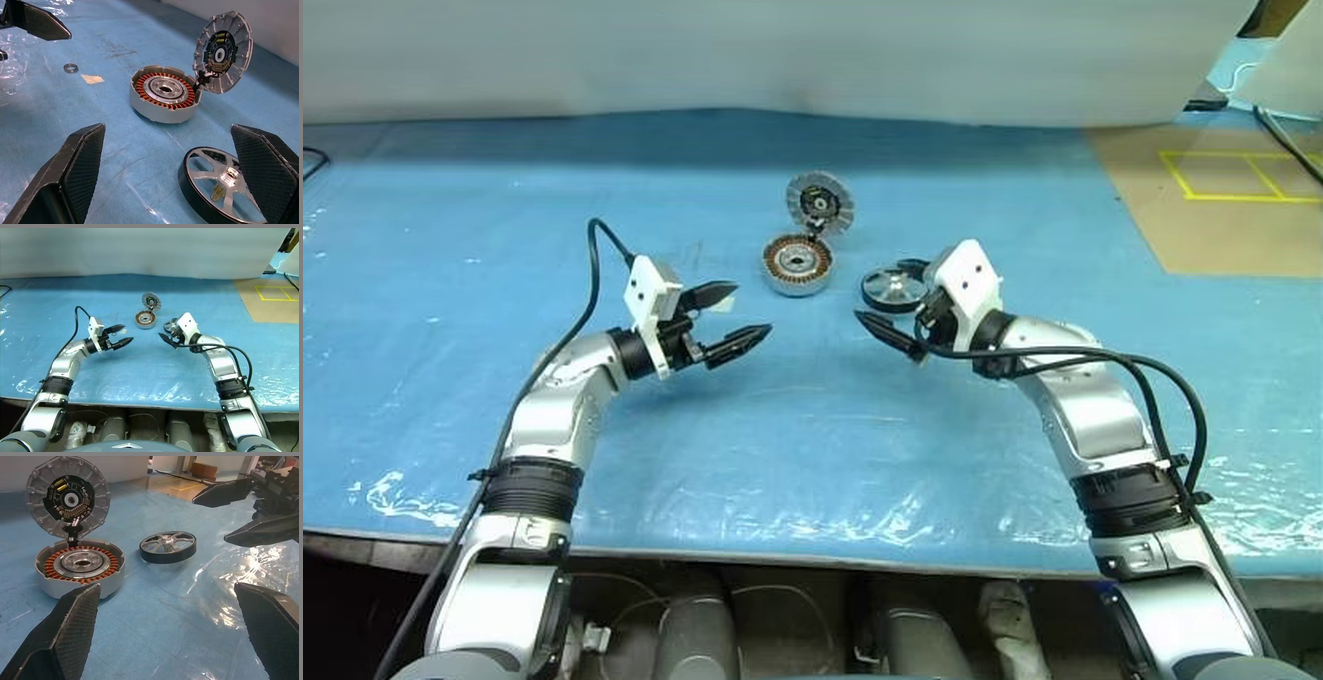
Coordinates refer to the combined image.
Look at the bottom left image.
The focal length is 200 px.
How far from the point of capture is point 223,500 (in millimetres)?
238

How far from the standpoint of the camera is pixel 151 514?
0.468 m

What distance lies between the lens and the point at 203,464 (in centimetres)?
104.1

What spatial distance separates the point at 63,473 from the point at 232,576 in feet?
0.813

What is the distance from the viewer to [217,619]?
0.676 ft

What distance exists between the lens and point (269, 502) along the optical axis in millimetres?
218

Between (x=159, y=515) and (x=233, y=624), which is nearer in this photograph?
(x=233, y=624)

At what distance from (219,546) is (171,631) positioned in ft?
0.751

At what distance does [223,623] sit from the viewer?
0.664ft

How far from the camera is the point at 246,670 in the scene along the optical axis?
0.162 m

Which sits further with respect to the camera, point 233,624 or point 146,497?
point 146,497

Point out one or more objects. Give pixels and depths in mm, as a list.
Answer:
- spoked rotor (168, 547): 278 mm
- motor housing (79, 570): 201 mm
- lid (67, 496): 221 mm

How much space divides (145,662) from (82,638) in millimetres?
95

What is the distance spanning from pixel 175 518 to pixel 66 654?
17.26 inches

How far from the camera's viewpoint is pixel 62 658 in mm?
61

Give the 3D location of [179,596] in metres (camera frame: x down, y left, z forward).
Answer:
(0.034, -0.035, 0.229)

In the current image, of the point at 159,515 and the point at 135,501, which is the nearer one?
the point at 159,515

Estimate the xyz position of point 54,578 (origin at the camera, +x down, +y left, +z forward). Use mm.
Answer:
(10, 90, 186)
